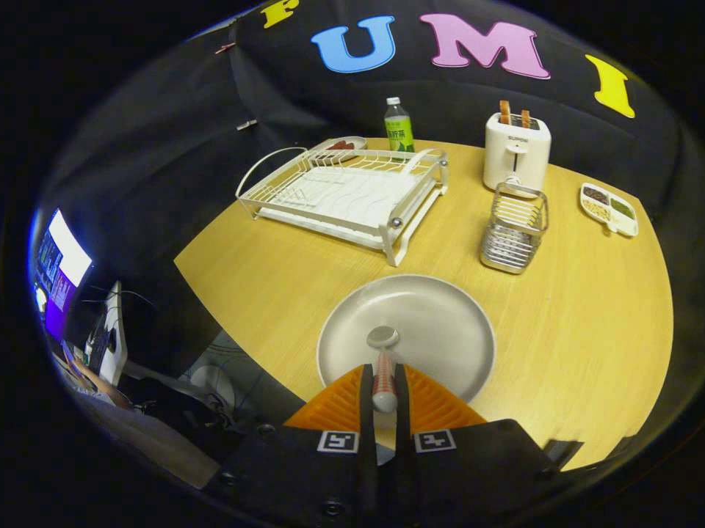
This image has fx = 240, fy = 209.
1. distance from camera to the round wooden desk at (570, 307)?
About 8.0 in from the camera.
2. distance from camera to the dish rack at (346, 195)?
About 18.9 in from the camera.
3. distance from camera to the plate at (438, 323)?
About 9.6 in from the camera.
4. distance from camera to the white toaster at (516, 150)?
About 11.1 in from the camera.
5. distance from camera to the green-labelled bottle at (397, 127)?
About 17.7 in from the camera.
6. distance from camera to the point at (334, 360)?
About 9.6 in from the camera.
